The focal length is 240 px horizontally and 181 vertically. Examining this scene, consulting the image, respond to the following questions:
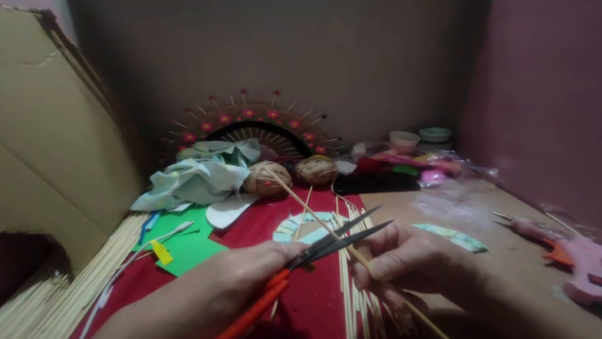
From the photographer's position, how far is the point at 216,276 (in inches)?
7.42

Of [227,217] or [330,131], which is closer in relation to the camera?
[227,217]

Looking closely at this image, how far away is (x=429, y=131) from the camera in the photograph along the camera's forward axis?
1.819 ft

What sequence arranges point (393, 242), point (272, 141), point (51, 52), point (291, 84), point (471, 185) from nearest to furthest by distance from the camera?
1. point (393, 242)
2. point (51, 52)
3. point (471, 185)
4. point (291, 84)
5. point (272, 141)

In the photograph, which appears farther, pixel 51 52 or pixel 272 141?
pixel 272 141

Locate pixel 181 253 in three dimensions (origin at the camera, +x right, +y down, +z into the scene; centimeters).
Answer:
(-16.7, 15.3, 35.2)

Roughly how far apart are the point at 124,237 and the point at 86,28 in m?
0.51

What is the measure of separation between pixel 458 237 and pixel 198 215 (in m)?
0.39

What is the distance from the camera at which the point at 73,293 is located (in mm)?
305

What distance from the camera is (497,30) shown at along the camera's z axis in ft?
1.30

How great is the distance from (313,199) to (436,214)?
0.20 meters

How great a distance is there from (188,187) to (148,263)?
0.17 m

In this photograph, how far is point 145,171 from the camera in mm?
512

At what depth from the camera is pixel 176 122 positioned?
54.6 centimetres

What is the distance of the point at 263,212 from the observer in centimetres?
43.9

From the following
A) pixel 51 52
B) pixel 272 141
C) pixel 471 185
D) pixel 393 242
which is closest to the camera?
pixel 393 242

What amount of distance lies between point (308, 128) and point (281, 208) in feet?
0.87

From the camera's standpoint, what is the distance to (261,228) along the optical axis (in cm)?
40.2

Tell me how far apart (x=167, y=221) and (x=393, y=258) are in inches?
14.70

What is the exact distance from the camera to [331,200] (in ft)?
1.51

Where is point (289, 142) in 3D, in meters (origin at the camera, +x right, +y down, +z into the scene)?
(-0.031, -0.092, 0.603)

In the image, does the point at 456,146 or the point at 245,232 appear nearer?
the point at 245,232

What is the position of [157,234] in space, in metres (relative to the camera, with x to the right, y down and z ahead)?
(-0.227, 0.136, 0.395)
